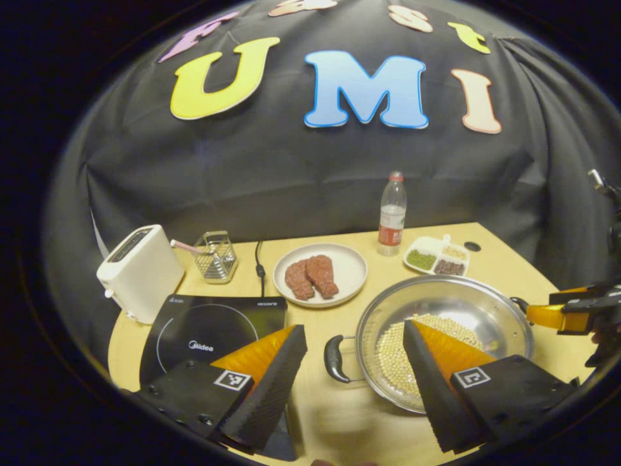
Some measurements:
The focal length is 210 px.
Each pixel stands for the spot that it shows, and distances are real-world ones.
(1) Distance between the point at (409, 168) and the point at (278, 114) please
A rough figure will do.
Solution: 0.41 m.
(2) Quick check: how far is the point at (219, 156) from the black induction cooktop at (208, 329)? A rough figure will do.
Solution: 0.49 m.
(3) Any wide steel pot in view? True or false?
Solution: True.
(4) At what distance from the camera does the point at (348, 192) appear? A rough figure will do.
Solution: 0.58 m.
